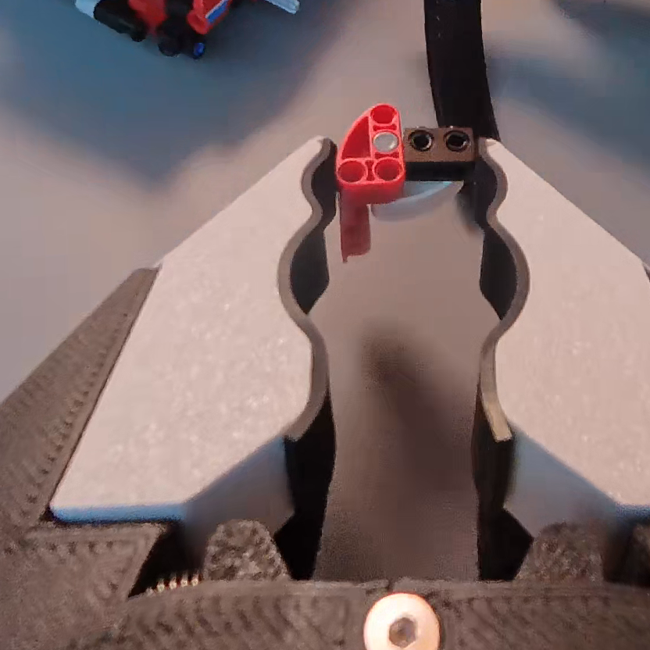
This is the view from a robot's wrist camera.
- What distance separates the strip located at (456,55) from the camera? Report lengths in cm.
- Close to 20.9cm.
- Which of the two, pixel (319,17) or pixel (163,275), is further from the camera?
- Pixel (319,17) is farther.
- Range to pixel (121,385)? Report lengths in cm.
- Looks like 8.3cm.
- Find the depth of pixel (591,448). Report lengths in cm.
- The camera is 7.0cm from pixel (591,448).
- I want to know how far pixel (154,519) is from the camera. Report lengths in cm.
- About 7.0cm from the camera.
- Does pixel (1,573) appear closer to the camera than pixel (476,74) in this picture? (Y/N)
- Y
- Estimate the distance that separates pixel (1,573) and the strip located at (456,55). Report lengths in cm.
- Just about 20.0cm.
